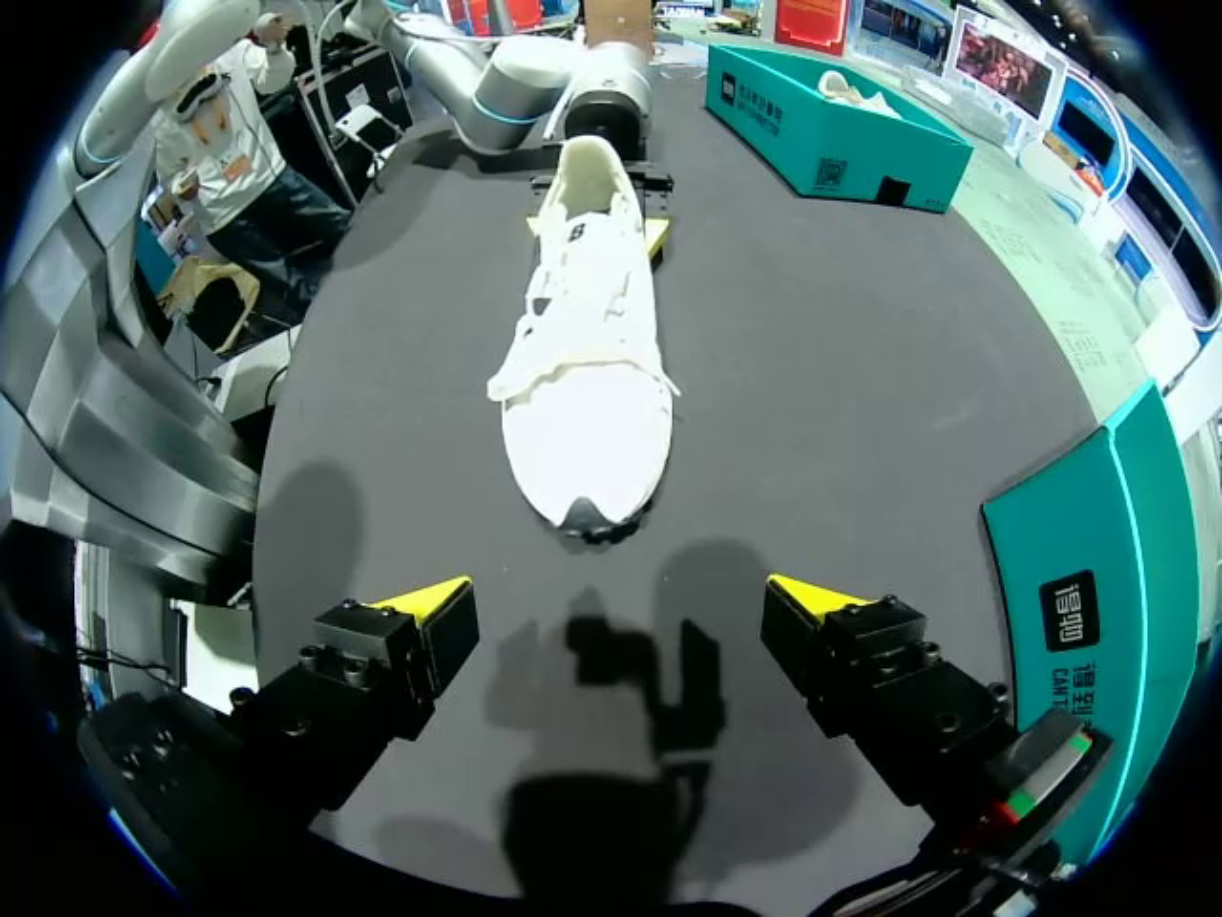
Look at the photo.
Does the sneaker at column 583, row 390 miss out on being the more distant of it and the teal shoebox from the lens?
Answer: yes
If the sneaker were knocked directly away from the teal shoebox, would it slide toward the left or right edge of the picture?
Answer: left
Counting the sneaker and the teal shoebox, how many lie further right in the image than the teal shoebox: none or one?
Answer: none
